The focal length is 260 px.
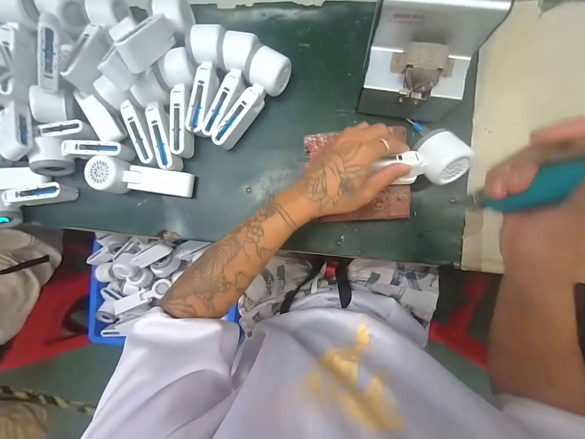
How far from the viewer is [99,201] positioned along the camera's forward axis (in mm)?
487

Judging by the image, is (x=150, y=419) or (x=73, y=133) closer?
(x=150, y=419)

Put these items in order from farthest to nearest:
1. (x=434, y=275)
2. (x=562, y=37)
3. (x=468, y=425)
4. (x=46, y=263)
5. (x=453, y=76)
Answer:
(x=46, y=263) > (x=434, y=275) > (x=562, y=37) > (x=453, y=76) > (x=468, y=425)

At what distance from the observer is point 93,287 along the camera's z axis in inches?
32.28

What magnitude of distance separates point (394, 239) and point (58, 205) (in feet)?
1.955

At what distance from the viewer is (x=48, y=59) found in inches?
14.89

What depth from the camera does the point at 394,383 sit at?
0.291 metres

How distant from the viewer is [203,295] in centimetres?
30.3

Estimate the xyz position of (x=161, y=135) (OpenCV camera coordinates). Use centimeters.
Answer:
(-20.8, -13.2, 40.4)

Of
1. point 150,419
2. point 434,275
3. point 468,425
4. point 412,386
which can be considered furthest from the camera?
point 434,275

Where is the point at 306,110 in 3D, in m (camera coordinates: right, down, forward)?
(0.023, -0.180, 0.421)

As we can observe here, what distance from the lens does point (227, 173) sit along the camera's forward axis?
43.3 cm

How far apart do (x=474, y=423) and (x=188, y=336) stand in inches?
11.63

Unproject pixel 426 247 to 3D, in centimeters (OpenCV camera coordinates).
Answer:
(20.5, 4.3, 39.0)

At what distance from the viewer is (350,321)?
412mm

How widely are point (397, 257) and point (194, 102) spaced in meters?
0.402

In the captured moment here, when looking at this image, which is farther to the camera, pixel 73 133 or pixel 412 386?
pixel 73 133

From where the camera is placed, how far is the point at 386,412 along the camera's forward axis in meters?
0.252

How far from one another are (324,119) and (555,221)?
32.0 cm

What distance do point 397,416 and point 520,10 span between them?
567 mm

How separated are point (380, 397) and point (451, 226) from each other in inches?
10.07

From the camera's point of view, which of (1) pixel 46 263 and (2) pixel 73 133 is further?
(1) pixel 46 263

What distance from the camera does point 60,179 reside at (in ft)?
1.568
